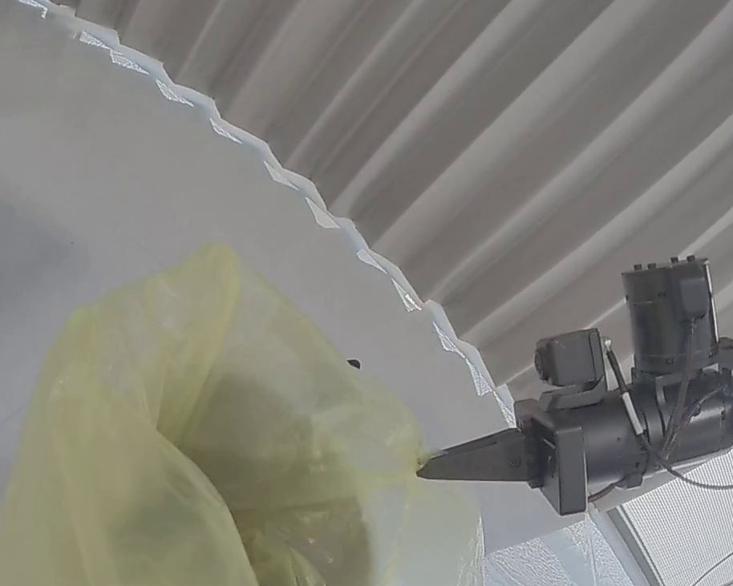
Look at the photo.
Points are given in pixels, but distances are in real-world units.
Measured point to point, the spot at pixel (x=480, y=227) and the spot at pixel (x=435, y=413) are 55 centimeters apart.
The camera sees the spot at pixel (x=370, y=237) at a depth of 133 centimeters.
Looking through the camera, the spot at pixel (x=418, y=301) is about 137 centimeters away.
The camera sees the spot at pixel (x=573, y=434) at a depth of 22 centimeters.
